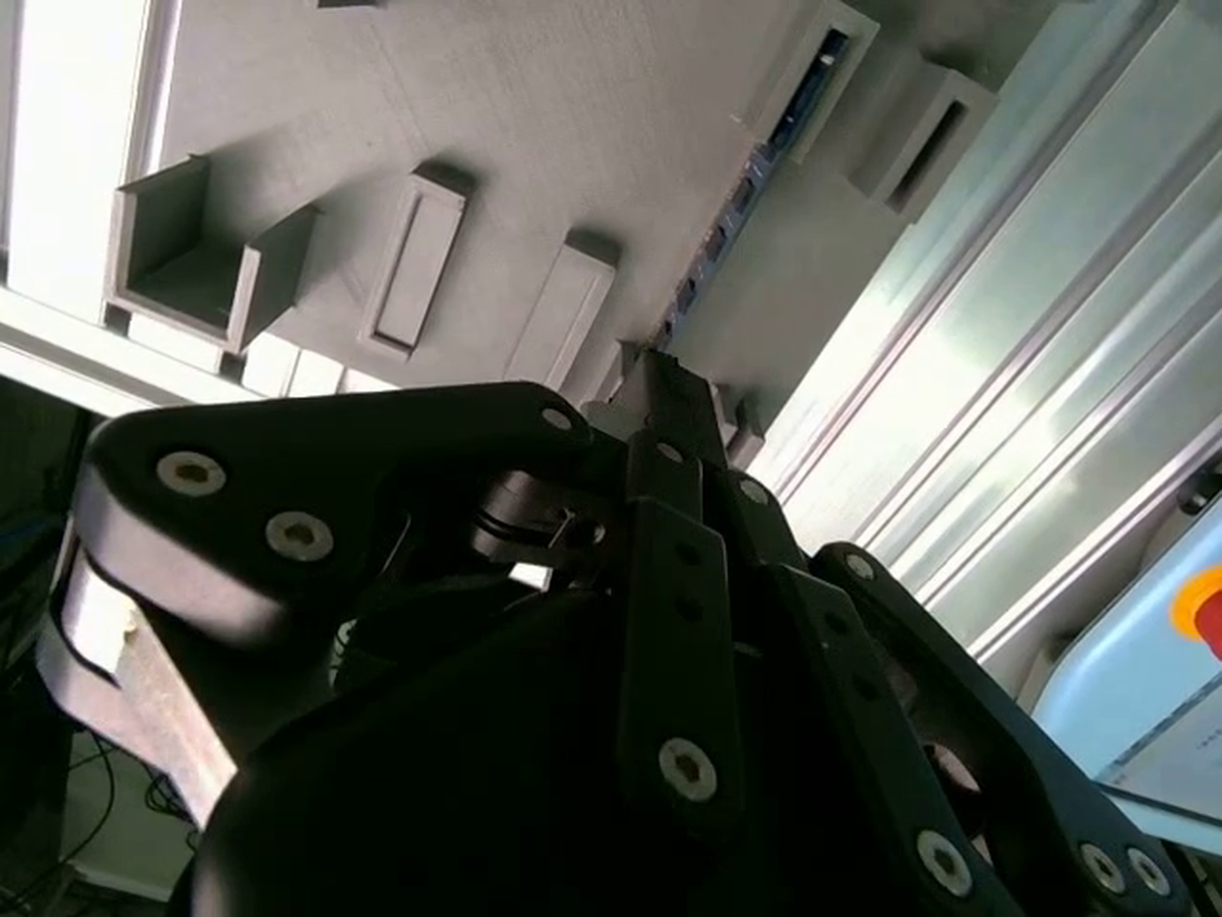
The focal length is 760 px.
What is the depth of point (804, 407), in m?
0.26
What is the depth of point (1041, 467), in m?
0.27
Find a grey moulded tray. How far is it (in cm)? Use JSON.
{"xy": [218, 287], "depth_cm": 22.4}
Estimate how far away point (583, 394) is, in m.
0.26
